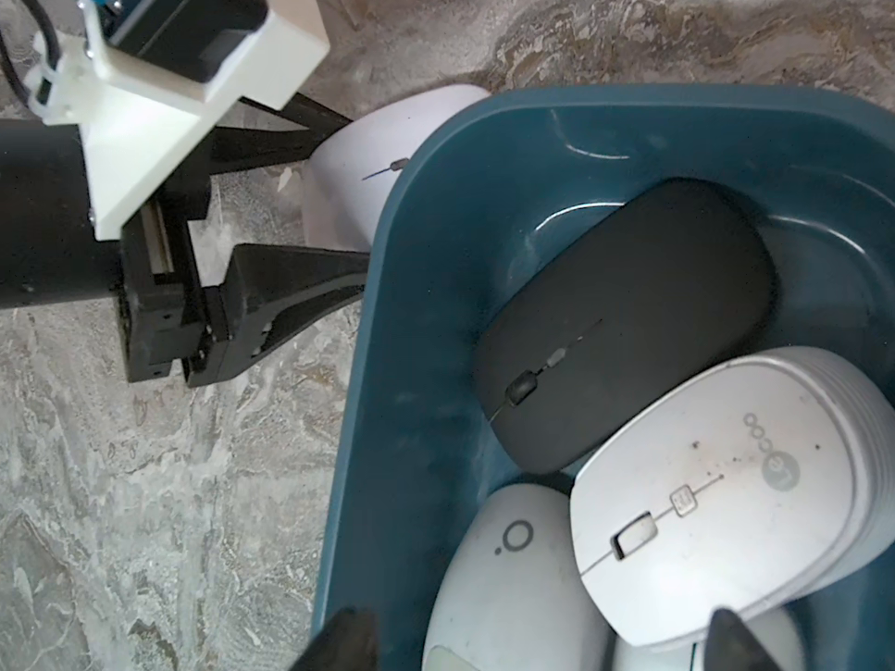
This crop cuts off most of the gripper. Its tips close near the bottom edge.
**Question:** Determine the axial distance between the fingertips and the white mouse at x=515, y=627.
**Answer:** Estimated 6.8 cm.

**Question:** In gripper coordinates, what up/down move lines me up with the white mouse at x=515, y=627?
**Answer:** Move the gripper 8.9 cm down.

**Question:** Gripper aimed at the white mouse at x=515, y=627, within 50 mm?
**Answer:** No.

